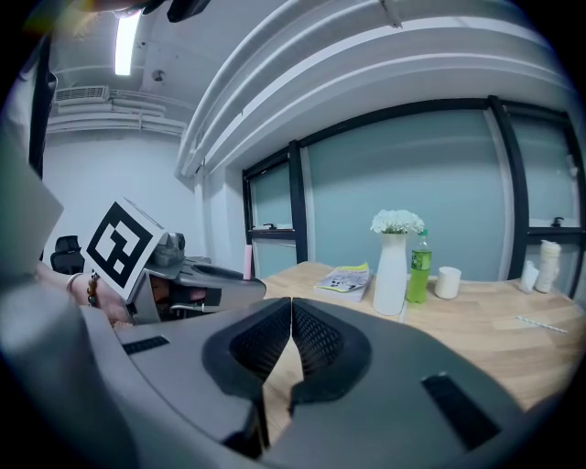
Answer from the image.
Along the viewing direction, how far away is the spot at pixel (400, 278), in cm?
31.2
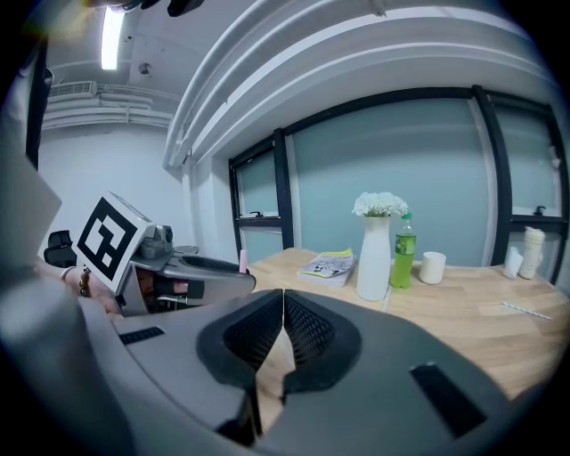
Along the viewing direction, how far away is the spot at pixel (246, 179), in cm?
163.2
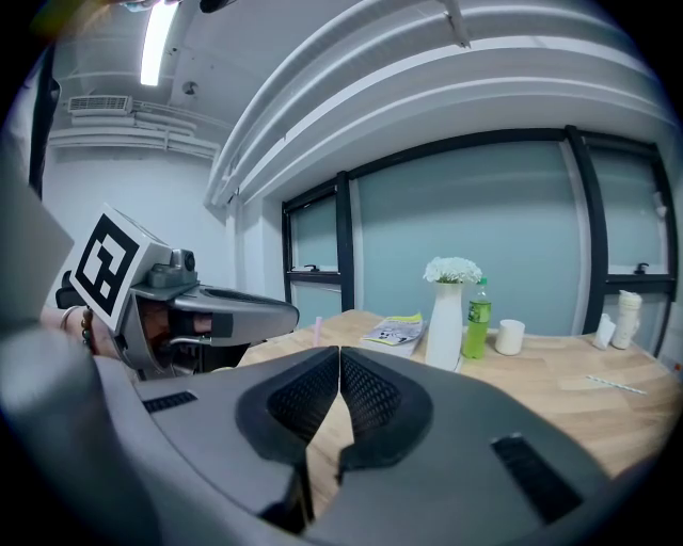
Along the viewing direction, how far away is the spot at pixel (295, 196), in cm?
164.7
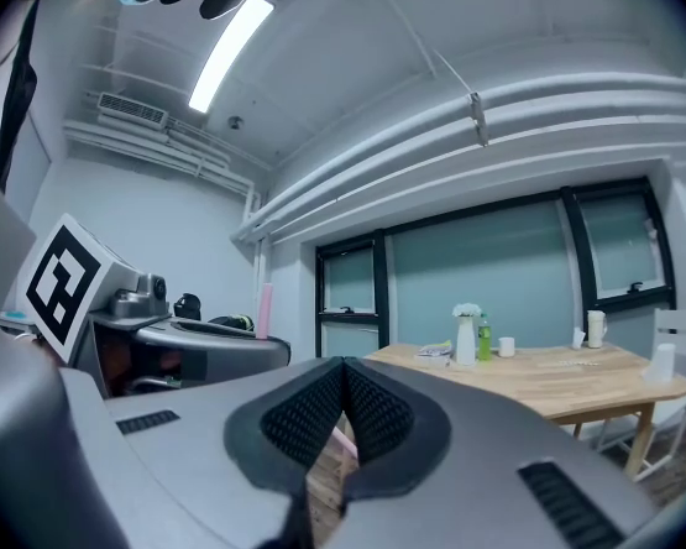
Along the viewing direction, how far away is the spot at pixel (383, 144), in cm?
96.4
